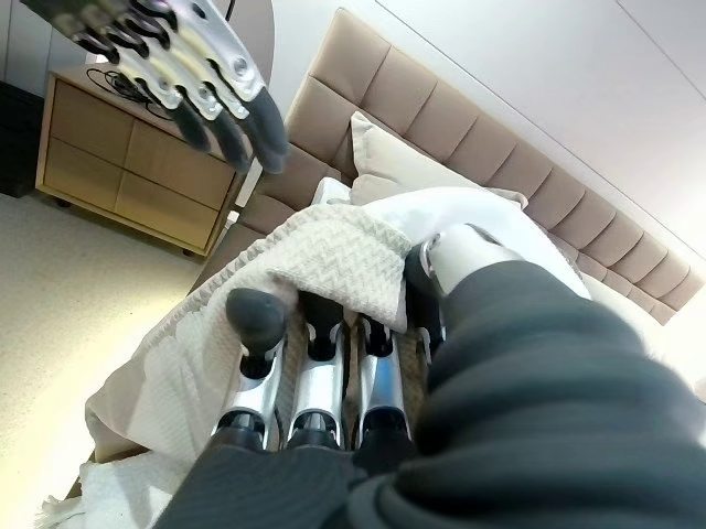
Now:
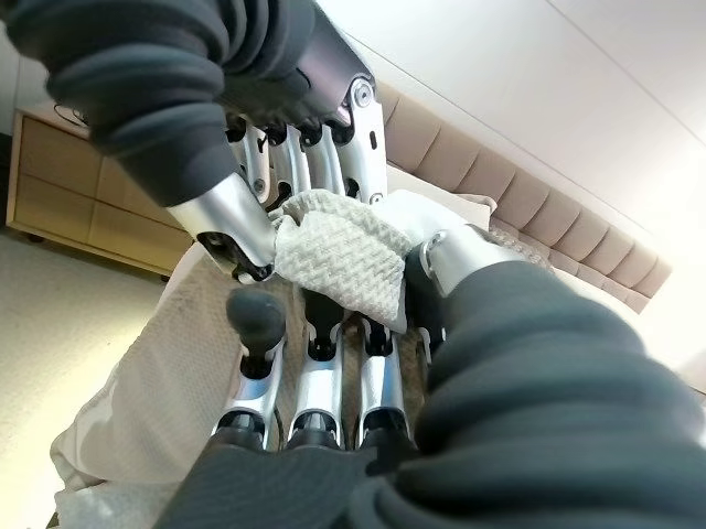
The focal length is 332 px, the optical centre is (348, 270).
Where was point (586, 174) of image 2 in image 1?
[625, 176]
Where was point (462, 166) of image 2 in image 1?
[497, 159]
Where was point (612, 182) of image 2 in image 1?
[652, 187]
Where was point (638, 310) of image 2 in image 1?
[662, 321]
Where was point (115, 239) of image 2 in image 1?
[140, 210]
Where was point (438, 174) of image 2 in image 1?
[471, 165]
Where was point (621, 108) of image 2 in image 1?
[671, 109]
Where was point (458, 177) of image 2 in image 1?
[491, 170]
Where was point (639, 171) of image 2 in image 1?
[682, 177]
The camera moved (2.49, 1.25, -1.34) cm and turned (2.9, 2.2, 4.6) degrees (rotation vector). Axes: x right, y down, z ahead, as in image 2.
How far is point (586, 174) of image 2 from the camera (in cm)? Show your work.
Same point in image 1: (625, 176)
Lens distortion: small
With the camera's turn undone = (625, 176) rotated by (-2.9, -2.2, -4.6) degrees = (593, 176)
Parallax in x = 593 − 586 = 7 px, too small to triangulate
Estimated depth ≈ 145.0 cm
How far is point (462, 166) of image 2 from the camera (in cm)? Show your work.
Same point in image 1: (497, 159)
Lens distortion: small
With the camera's turn undone = (497, 159) rotated by (-2.9, -2.2, -4.6) degrees = (471, 168)
Parallax in x = 471 − 462 = 9 px, too small to triangulate
Estimated depth ≈ 123.1 cm
